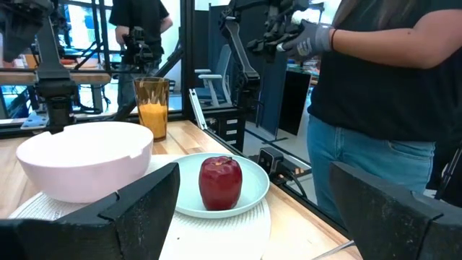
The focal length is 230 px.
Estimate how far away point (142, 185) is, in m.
0.08
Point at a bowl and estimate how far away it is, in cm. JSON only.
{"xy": [68, 172], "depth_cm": 29.6}
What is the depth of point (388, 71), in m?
0.55
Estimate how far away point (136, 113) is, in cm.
74.0
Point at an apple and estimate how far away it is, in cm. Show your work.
Position in the image: (220, 174)
Edge pixels: (220, 157), (220, 209)
Span in pixels = 209 - 157 = 52 px
Actual span ≈ 7.8 cm
Distance = focal length × actual span / span in pixels = 230 × 7.8 / 52 = 34.5 cm
